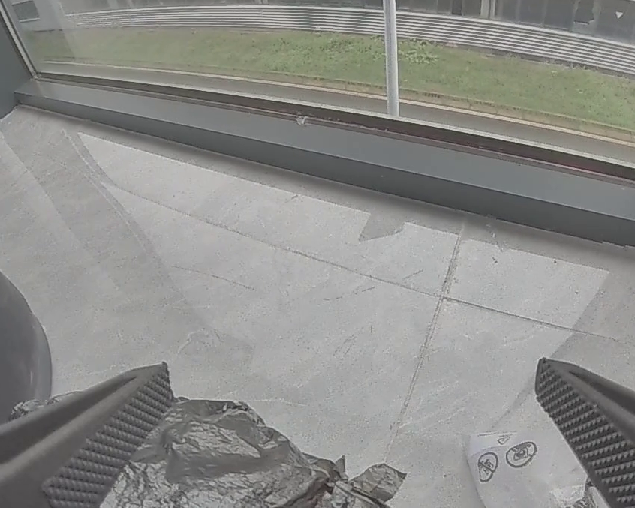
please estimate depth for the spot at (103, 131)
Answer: 67.9 cm.
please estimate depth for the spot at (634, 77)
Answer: 30.6 cm.
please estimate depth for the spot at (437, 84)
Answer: 43.1 cm.
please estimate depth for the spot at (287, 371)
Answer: 37.6 cm.
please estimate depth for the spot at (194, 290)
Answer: 44.5 cm.
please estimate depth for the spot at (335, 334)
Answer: 39.0 cm.
